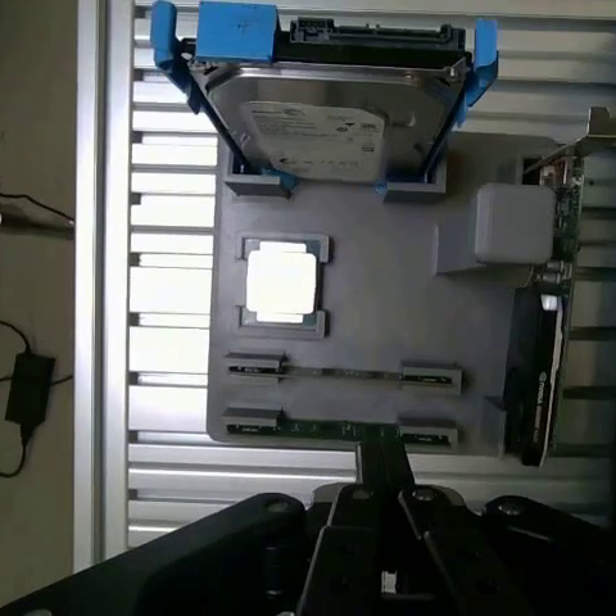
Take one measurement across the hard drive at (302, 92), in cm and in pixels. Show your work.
Actual size ≈ 11.2 cm
Endpoints: (177, 84), (473, 105)
Size in the image = √((473 - 177)² + (105 - 84)²) = 297 px
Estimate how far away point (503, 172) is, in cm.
31.8
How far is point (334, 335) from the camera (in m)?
0.325
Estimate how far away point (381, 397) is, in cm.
32.5
